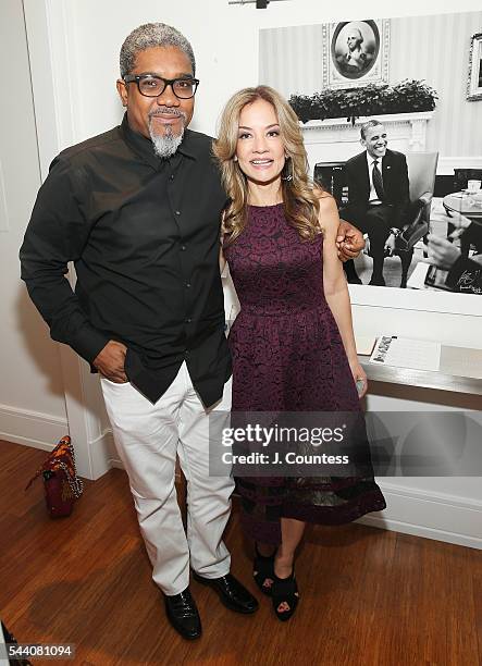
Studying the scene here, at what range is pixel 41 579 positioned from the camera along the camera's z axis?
85.3 inches

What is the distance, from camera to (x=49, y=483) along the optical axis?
2.45m

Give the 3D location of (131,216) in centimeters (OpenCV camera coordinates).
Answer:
(-32, -34, 159)

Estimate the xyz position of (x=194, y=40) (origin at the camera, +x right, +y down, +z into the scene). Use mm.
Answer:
(-176, -1098, 2070)

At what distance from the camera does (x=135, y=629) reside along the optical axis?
6.37ft

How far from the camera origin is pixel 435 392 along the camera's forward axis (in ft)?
7.17

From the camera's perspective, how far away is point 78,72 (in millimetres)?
2301

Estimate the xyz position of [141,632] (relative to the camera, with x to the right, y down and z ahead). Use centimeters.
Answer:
(-35, 105, 193)

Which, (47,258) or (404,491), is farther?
(404,491)

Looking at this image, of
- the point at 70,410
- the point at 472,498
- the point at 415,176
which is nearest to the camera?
the point at 415,176

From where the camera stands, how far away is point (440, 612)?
1.99 m

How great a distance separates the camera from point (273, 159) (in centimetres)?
165

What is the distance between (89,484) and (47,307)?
139 centimetres

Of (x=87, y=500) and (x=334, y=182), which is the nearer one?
(x=334, y=182)

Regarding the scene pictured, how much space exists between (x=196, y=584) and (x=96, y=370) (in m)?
0.99

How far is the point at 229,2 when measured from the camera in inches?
78.0

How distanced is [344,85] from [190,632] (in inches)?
77.1

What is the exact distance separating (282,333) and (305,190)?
451mm

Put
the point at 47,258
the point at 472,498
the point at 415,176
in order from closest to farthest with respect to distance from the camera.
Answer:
the point at 47,258 → the point at 415,176 → the point at 472,498

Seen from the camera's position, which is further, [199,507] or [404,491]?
[404,491]

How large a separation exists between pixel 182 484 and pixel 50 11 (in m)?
2.12

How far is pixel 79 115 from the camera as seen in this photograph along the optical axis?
2.35 m

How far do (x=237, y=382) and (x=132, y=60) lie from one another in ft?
3.32
